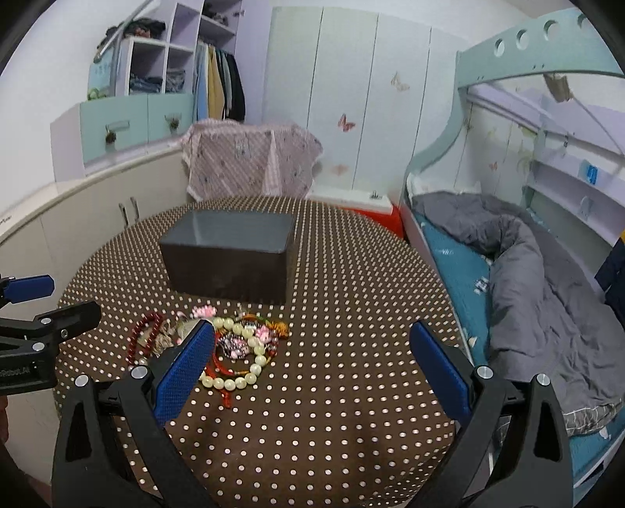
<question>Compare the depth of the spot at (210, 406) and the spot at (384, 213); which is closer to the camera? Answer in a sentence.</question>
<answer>Of the spot at (210, 406) and the spot at (384, 213), the one in front from the camera's view is the spot at (210, 406).</answer>
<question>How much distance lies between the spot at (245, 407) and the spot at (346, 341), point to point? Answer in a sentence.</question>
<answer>The 3D distance between the spot at (245, 407) and the spot at (346, 341) comes to 0.11 m.</answer>
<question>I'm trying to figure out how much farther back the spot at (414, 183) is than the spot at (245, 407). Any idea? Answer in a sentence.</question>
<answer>Along the optical axis, the spot at (414, 183) is offset behind the spot at (245, 407) by 1.35 m.</answer>
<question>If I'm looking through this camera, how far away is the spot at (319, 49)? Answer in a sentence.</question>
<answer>The spot at (319, 49) has a depth from the camera of 1.23 m.</answer>
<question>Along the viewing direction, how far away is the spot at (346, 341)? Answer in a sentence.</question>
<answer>The distance between the lens and the spot at (346, 341) is 0.22 m.</answer>
